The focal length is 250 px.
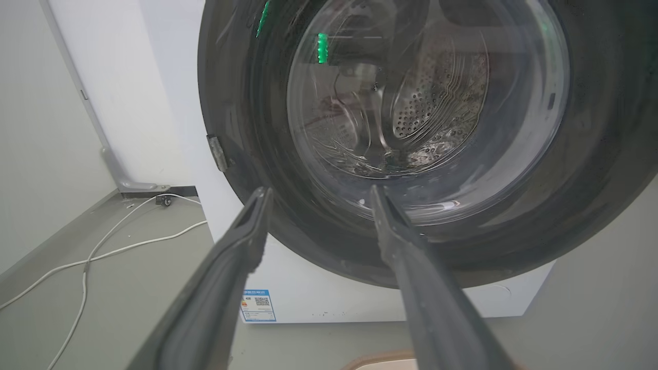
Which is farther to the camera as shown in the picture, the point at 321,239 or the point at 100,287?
the point at 100,287

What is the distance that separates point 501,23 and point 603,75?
12.5 cm

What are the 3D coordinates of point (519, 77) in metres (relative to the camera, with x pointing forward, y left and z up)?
(0.317, -0.248, 0.127)

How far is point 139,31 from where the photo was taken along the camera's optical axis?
776mm

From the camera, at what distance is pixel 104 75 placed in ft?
2.80

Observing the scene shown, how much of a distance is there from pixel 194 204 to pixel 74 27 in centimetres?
71.9

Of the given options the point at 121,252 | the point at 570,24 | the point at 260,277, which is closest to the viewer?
the point at 570,24

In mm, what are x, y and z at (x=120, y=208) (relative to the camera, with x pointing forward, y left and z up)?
(1051, 884, -138)

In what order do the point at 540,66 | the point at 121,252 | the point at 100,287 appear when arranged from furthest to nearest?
the point at 121,252 → the point at 100,287 → the point at 540,66

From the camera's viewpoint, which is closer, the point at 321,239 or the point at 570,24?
the point at 570,24

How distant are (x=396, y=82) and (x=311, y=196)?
20.1 cm

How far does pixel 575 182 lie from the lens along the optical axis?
318 millimetres

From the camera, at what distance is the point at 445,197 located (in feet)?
1.30

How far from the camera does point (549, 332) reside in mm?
525

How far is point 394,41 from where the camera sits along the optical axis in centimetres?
31.7

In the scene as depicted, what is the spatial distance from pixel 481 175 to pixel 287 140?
29.3cm

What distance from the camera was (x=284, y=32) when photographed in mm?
277

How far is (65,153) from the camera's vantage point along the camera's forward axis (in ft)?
2.73

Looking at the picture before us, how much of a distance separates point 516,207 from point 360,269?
24.5 cm

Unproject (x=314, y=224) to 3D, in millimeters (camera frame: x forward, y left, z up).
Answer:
(382, 19, -73)

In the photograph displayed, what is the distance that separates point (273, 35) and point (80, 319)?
0.85m

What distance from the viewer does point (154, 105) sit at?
90.4 cm

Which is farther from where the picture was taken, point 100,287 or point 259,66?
point 100,287
